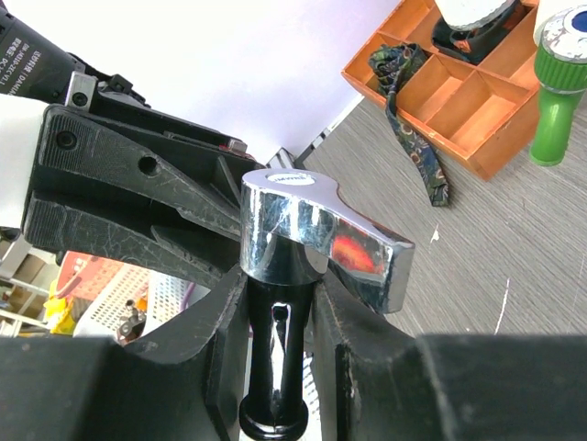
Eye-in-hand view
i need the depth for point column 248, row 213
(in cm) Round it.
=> 12 centimeters.
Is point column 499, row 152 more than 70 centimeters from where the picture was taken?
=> No.
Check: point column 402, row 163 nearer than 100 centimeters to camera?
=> Yes.
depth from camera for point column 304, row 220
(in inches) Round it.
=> 4 inches.
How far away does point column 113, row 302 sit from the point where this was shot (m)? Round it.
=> 0.88 meters.
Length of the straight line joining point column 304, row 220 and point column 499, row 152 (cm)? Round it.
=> 38 centimeters.
